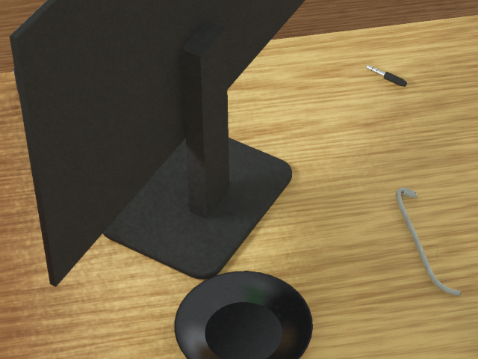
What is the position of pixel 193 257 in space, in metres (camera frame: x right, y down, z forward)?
(-0.056, 0.094, 1.780)

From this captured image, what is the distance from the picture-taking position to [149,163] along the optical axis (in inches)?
65.99

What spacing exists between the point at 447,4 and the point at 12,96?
5.155ft

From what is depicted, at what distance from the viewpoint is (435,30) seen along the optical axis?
2074mm

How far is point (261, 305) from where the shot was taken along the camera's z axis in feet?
5.695

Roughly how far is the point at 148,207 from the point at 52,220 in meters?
0.324

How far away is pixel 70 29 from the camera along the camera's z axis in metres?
1.407

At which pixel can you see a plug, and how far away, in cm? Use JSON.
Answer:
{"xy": [388, 76], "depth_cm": 199.6}

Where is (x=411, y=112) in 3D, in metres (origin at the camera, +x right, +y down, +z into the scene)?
(0.229, -0.089, 1.961)

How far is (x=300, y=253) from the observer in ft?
5.889

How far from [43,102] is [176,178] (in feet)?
1.554

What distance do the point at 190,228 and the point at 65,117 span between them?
0.386 m

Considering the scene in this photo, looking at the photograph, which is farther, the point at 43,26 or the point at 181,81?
the point at 181,81

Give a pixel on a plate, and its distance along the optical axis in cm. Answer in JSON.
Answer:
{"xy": [243, 318], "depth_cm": 172.3}

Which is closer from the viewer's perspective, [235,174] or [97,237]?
[97,237]

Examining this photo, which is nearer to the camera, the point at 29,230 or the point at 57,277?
the point at 57,277

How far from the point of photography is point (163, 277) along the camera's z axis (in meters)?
1.772

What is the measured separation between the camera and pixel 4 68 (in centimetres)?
319.5

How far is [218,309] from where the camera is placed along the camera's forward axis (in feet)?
5.684
